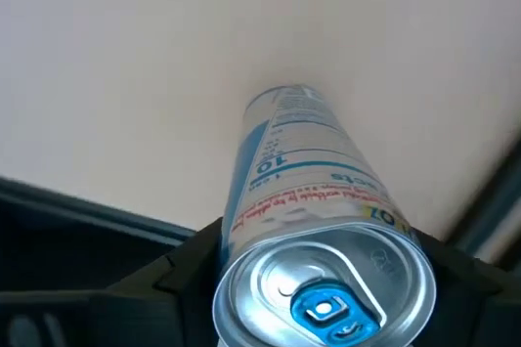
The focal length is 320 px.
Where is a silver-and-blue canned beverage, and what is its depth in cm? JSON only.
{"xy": [327, 284], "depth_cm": 6.9}
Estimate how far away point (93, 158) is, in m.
0.204
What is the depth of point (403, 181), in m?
0.197
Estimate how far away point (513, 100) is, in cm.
17.4
